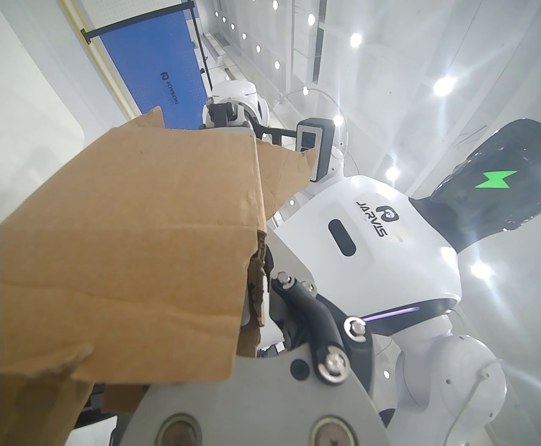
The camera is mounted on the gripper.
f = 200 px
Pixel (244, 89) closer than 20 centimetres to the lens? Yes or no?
no
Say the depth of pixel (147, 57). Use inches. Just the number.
86.6
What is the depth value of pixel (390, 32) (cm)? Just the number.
324.4
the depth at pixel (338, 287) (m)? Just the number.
0.313
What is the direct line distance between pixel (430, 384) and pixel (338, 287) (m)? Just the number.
0.179
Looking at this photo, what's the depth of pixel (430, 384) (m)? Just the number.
0.258
